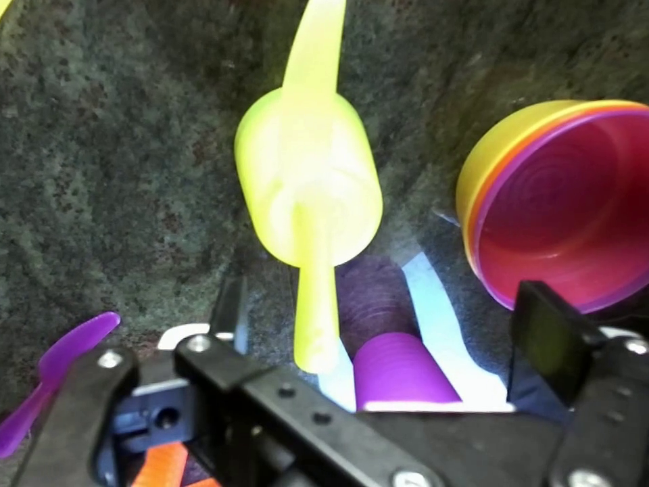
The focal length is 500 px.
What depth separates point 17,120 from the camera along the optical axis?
253mm

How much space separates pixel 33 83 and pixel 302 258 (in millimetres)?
167

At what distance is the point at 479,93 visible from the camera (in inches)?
11.13

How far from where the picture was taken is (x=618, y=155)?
0.950ft

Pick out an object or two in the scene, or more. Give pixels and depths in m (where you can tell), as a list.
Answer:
- purple knife (58,368)
- yellow knife (312,168): 0.201 m
- yellow cup (357,182): 0.209 m
- dark counter (119,176): 0.276 m

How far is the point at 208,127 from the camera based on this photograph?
0.885ft

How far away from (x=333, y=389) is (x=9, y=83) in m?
0.296

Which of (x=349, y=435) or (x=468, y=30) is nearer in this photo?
(x=349, y=435)

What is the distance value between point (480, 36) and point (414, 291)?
6.48 inches

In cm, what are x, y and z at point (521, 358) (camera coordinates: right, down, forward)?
(15.0, 8.8, 39.2)

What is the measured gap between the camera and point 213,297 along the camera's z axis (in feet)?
1.076

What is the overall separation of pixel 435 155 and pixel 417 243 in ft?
0.197

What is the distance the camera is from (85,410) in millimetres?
88

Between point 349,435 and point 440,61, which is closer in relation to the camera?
point 349,435

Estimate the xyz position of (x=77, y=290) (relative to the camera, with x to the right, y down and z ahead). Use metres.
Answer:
(-0.160, 0.031, 0.310)

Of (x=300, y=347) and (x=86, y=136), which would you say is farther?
(x=86, y=136)

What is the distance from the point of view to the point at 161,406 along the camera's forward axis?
0.361 ft

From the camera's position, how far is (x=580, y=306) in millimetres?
292
